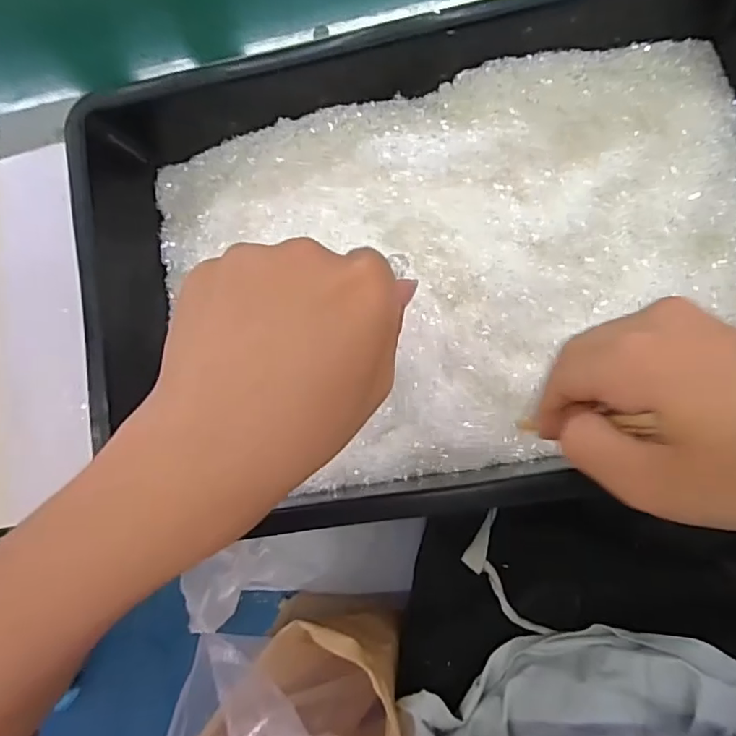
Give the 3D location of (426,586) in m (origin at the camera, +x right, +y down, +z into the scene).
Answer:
(0.059, 0.208, 0.513)

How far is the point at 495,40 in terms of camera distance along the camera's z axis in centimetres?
31.8

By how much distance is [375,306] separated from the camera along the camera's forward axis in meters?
0.206

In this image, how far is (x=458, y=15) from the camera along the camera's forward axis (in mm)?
301

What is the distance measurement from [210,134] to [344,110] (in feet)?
0.402

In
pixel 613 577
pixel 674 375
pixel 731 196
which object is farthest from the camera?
pixel 613 577

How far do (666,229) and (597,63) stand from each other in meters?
0.111

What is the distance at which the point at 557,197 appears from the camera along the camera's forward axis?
331 mm

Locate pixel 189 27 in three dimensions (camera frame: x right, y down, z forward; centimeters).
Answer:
(-24.6, -48.7, 83.9)

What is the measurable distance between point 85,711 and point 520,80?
136.6 centimetres

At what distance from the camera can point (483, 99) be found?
1.079 feet

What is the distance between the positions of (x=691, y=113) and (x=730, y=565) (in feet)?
1.178

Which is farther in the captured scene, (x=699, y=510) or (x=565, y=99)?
(x=565, y=99)

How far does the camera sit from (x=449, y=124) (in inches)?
13.15

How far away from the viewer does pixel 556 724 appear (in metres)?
0.385

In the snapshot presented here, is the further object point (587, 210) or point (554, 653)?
point (554, 653)

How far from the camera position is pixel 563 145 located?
329 mm

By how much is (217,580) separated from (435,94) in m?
0.982

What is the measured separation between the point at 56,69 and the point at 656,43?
1.321 meters

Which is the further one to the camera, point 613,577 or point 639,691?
point 613,577

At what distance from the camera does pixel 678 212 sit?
310 millimetres

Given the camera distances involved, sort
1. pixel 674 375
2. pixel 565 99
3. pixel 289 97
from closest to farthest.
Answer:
pixel 674 375 → pixel 565 99 → pixel 289 97

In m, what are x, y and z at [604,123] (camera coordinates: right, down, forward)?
(0.148, -0.152, 0.322)
